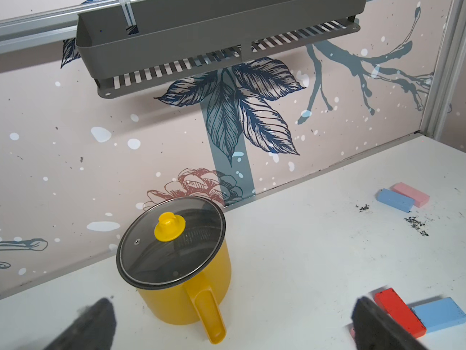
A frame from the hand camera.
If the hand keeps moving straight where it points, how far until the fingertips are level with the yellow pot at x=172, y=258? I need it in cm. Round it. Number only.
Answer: 19
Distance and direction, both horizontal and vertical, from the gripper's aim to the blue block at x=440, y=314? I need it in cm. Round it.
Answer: right: 29, then down: 23
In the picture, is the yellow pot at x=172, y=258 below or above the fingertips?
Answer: above
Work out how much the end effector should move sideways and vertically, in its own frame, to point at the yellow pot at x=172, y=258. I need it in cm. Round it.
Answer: left: 8, then down: 17
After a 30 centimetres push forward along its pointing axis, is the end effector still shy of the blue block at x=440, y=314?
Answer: nope
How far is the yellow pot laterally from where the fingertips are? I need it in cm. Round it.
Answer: left: 8
